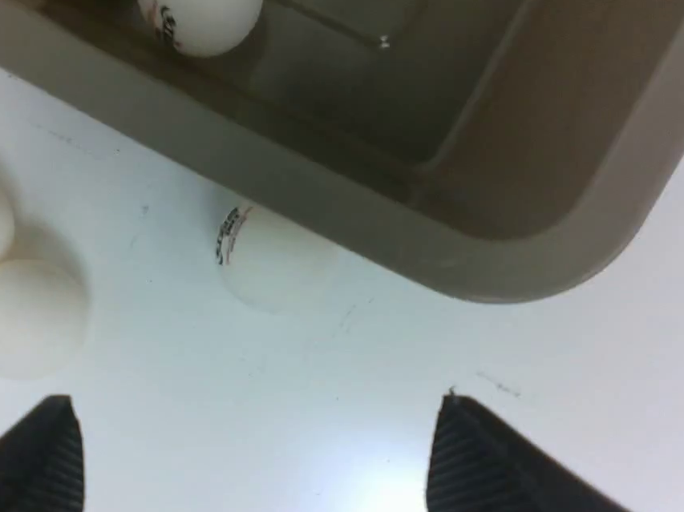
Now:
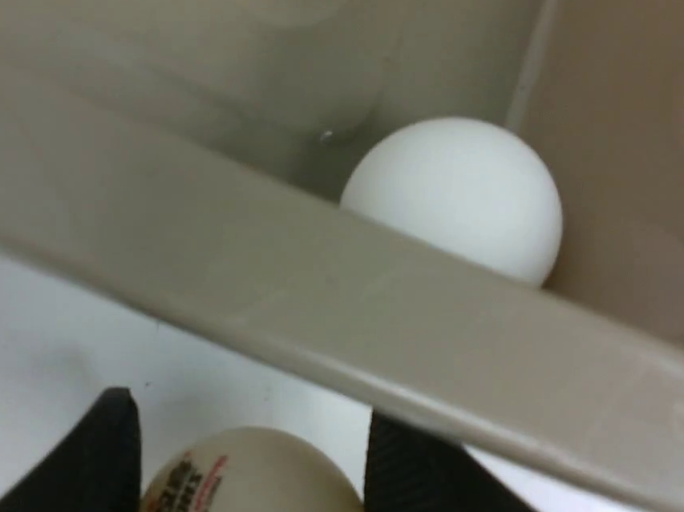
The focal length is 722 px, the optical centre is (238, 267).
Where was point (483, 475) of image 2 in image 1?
on the gripper
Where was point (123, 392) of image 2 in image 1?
on the gripper
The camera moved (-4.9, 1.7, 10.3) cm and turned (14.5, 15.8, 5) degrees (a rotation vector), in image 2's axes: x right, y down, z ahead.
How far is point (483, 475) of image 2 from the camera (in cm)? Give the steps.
In image 1: it moves with the camera, so can't triangulate
Depth by eye ≈ 8.9 cm
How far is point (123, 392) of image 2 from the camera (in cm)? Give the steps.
In image 1: it moves with the camera, so can't triangulate
Depth by eye ≈ 11.7 cm
